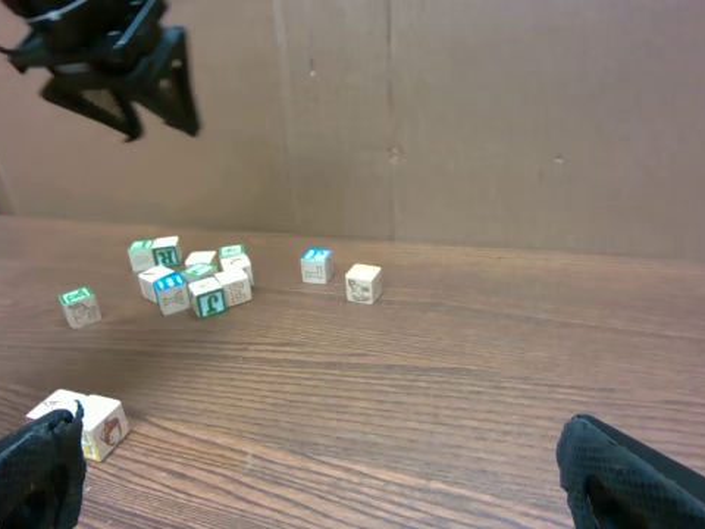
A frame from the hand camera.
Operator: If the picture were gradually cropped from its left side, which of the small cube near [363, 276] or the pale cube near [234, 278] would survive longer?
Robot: The small cube
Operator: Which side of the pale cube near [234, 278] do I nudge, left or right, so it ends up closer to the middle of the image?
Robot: Left
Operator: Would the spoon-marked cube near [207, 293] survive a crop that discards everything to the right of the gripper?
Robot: Yes
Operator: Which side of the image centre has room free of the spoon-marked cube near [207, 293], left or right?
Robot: Right
